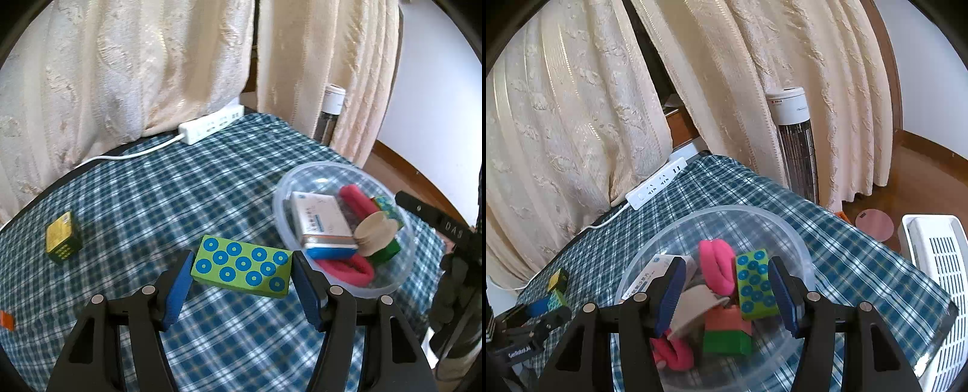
Query: From where the camera sits, does the point at (205,48) lie nearer than the tape roll at (373,233)?
Result: no
Query: From where the camera sits, does the white power strip at (211,129) lie nearer than the white box at (319,218)?
Result: no
Query: From where the camera sits, does the point at (311,184) lie nearer than the point at (330,139)?
Result: yes
Query: From where the camera sits, does the point at (282,197) lie nearer than the point at (222,116)?
Result: yes
Query: From where the camera sits, does the point at (346,338) lie nearer than the point at (225,50)?
Result: yes
Query: How far is the white box at (319,218) away from the tape roll at (373,233)? (Unit: inches) Number only.
Result: 2.8
Query: Could you work out the distance between the point at (225,50) and the white power strip at (211,129)? (Unit: inches) Number only.
Result: 7.3
